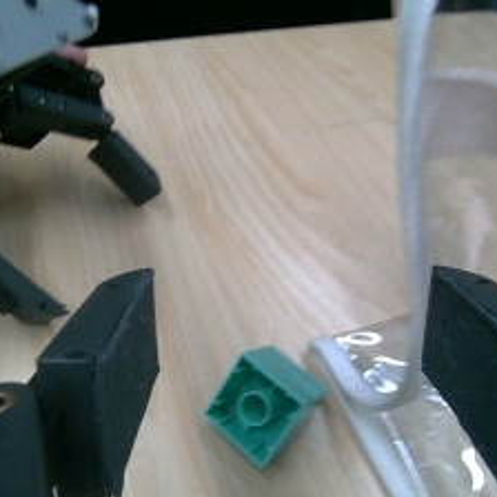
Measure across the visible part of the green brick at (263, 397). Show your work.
Physical size ≈ 3.9 cm
Opposite edges: (228, 441), (292, 364)
Size in pixels = √((292 − 228)² + (441 − 364)²) = 100 px
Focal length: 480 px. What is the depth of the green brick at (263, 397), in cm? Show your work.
Depth = focal length × physical size ÷ size in pixels = 480 × 3.9 ÷ 100 = 18.7 cm
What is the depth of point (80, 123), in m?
0.240
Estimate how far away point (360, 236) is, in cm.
27.5
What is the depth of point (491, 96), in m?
0.127
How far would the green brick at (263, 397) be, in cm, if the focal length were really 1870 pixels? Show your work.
Depth = focal length × physical size ÷ size in pixels = 1870 × 3.9 ÷ 100 = 72.9 cm
